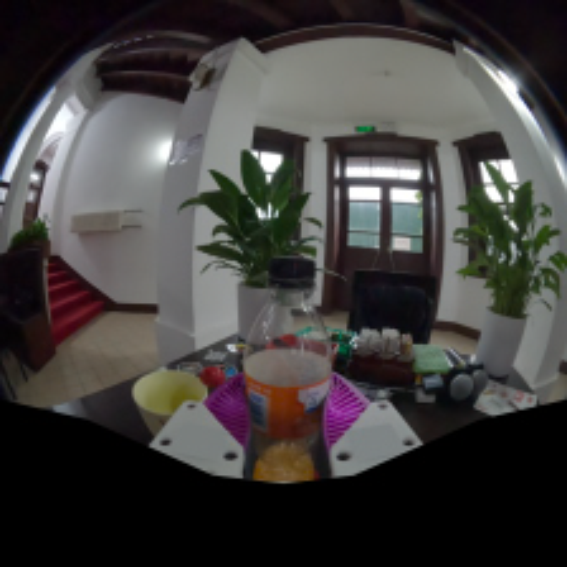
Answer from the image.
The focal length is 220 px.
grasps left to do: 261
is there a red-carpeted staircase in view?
Yes, there is.
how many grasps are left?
261 grasps
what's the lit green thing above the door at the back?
It's a small green sign, probably an exit sign.
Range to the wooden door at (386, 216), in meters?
3.18m
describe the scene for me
A gripper with purple ribbed fingers is at a clear plastic bottle with an orange label, over a dark table with a pale yellow cup and assorted clutter. Behind it are two leafy plants in white pots, a black chair and a dark-framed door with glass panes. Red-carpeted stairs go up on the left, and the walls are white.
